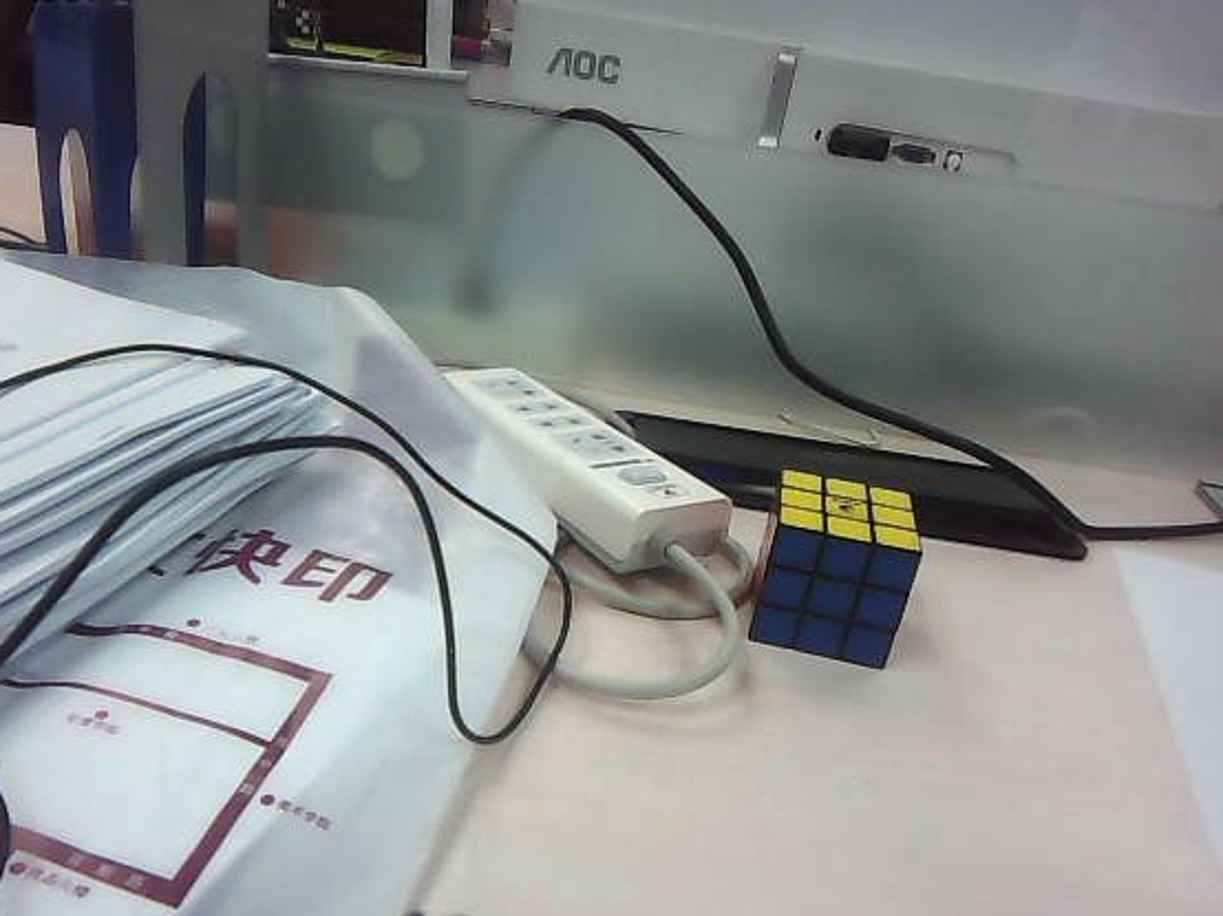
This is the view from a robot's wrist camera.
If the image were mirrored left-to-right, which side would the white power strip be on relative to the colour cube at (837, 563), right or left?
Right

To decrease the gap between the colour cube at (837, 563) and the white power strip by moving only the colour cube at (837, 563), do I sweep it left or right in the image?
Left

